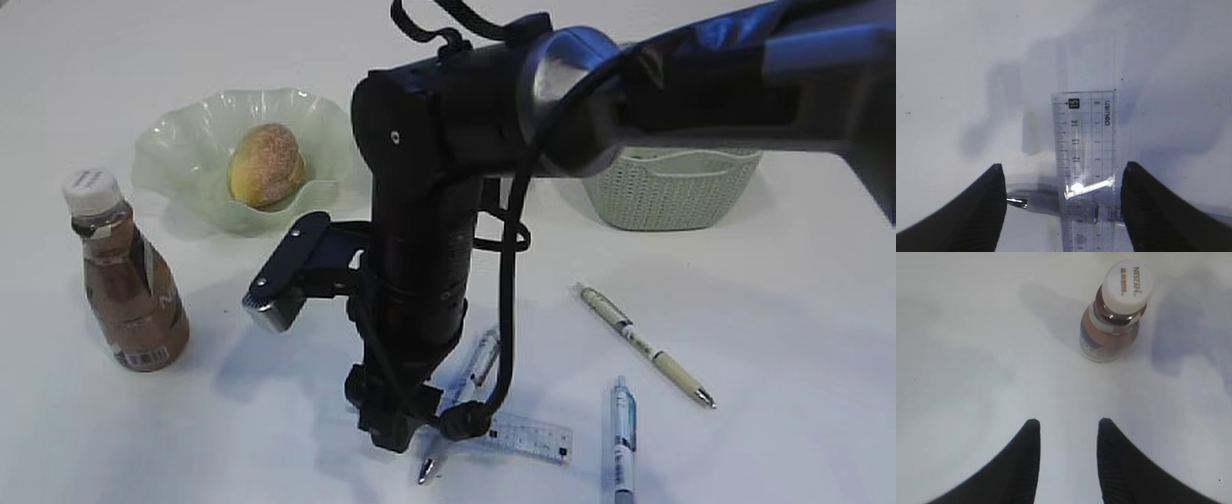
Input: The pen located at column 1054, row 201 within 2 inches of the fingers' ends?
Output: yes
